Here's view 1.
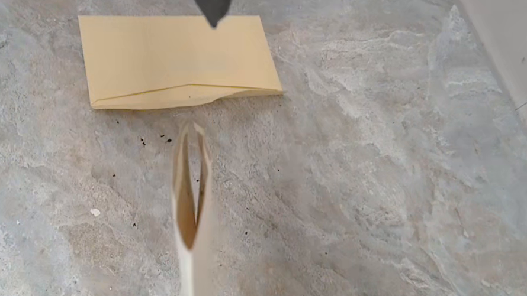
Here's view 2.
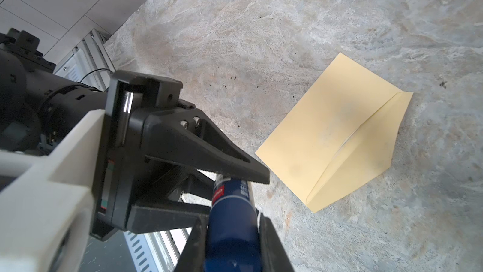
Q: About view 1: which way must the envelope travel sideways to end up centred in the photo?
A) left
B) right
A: B) right
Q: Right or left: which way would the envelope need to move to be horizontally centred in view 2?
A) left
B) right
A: A) left
